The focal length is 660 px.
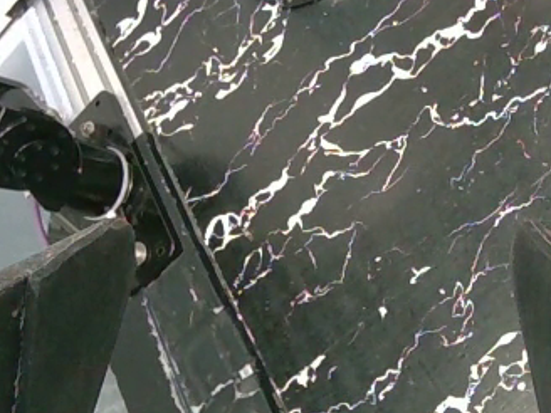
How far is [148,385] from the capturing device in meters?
0.54

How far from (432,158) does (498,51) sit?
0.270 ft

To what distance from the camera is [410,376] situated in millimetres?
407

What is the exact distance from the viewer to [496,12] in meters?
0.42

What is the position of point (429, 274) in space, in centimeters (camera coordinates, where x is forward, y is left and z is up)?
(41.2, -9.7, -4.3)

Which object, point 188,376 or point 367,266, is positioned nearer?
point 367,266

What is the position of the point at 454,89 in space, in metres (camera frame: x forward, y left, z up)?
(0.425, -0.119, 0.077)

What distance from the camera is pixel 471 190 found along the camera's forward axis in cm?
40.5

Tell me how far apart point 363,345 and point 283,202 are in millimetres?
123

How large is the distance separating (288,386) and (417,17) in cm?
27.1

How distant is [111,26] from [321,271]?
361mm

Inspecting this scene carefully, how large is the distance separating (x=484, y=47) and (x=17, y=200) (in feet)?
1.62

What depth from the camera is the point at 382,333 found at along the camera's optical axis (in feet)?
1.39

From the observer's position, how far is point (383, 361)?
0.42 metres

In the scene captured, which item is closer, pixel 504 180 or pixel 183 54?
pixel 504 180

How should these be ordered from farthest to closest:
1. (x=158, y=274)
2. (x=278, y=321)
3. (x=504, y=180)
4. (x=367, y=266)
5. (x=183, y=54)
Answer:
(x=183, y=54), (x=158, y=274), (x=278, y=321), (x=367, y=266), (x=504, y=180)

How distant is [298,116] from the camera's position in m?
0.50

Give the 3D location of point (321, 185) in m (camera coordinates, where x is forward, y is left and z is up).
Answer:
(0.475, -0.034, 0.015)

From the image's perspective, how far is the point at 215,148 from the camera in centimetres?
54.5

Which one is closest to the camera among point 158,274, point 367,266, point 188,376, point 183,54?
point 367,266

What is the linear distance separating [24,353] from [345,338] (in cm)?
35.2

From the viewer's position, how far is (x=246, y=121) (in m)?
0.53

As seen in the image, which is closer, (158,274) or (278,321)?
(278,321)
